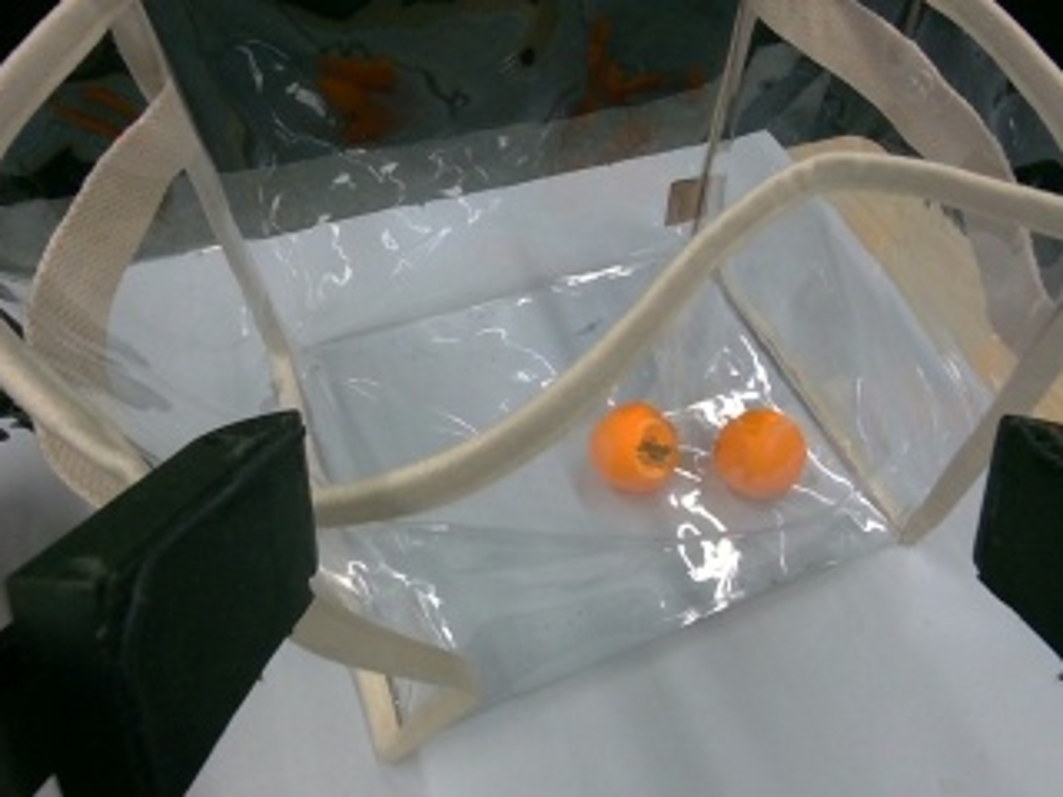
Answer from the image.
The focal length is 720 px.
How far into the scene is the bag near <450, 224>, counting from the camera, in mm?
419 mm.
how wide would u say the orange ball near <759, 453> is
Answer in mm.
39 mm.
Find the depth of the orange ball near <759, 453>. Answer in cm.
31.4 cm.
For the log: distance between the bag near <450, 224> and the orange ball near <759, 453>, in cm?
22.4 cm.
